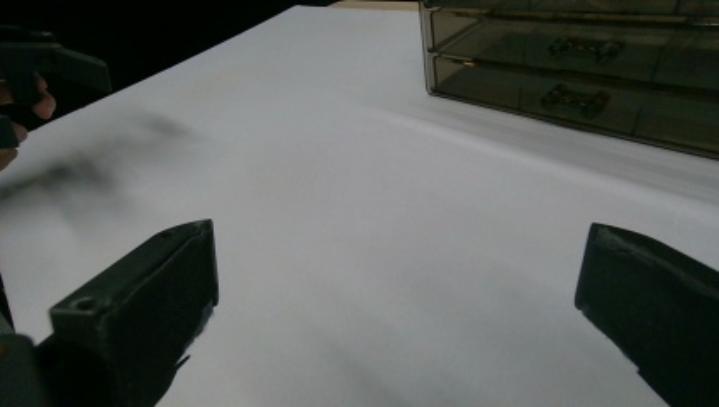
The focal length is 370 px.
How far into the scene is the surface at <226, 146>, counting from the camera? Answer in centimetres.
33.0 centimetres or so.
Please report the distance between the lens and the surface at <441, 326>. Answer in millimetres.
163 millimetres or so.
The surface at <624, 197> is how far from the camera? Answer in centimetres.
Roughly 19.1 centimetres.
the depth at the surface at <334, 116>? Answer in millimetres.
Looks like 326 millimetres.
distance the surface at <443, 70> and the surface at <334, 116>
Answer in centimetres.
About 9.9 centimetres, straight-line.
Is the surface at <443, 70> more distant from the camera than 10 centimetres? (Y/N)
Y.
